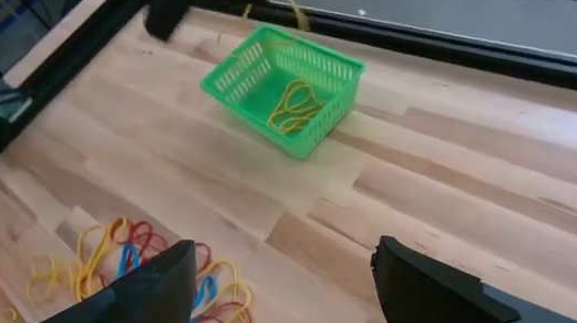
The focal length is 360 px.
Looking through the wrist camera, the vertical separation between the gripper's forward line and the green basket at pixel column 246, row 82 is 0.029 meters up.
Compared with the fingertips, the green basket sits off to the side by 0.022 meters left.
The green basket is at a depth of 0.444 meters.
